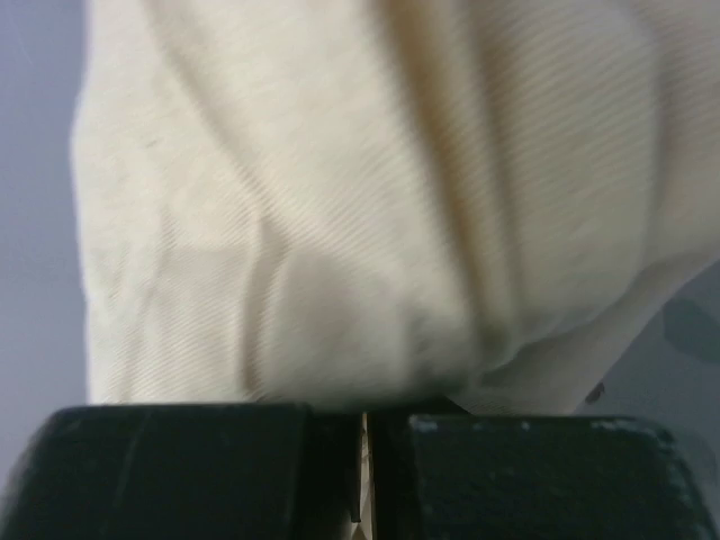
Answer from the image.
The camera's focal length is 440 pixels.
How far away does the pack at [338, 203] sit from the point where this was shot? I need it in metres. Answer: About 0.067 metres.
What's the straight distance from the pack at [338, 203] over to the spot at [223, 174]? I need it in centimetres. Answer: 2.2 centimetres or so.
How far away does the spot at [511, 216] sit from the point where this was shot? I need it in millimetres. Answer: 64 millimetres or so.
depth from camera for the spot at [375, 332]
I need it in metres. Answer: That's 0.071 metres.
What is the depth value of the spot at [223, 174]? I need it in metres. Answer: Roughly 0.075 metres from the viewpoint.
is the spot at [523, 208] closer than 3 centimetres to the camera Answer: No
